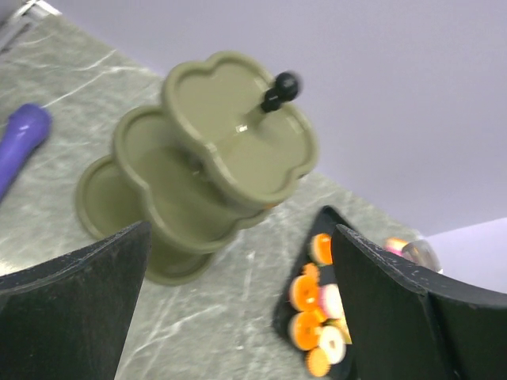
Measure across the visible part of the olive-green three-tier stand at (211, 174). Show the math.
Physical size ≈ 22.3 cm
Opposite edges: (145, 106), (258, 223)
Apparent size = √((258 - 145)² + (223 - 106)²) = 163 px
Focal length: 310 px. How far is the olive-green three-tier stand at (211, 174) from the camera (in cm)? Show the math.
Depth = focal length × physical size / apparent size = 310 × 22.3 / 163 = 42.4 cm
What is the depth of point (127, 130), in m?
0.39
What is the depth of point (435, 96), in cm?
58.3
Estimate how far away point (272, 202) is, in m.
0.32
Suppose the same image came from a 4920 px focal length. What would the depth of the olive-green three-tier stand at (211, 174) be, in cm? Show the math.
Depth = focal length × physical size / apparent size = 4920 × 22.3 / 163 = 673.1 cm
